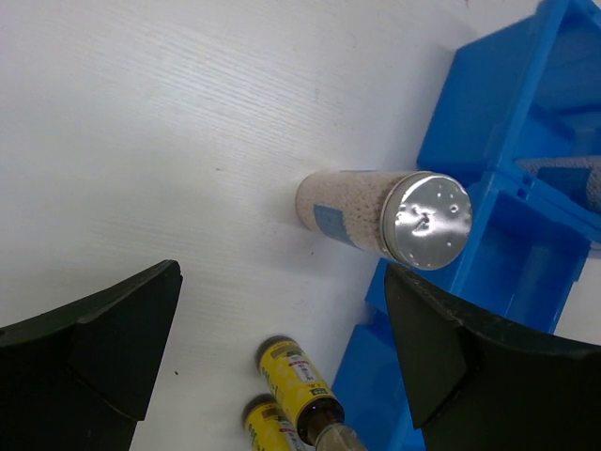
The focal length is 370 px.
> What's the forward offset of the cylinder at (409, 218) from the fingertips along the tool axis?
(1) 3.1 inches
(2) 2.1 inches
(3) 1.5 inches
2
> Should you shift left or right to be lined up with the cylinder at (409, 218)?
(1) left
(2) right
2
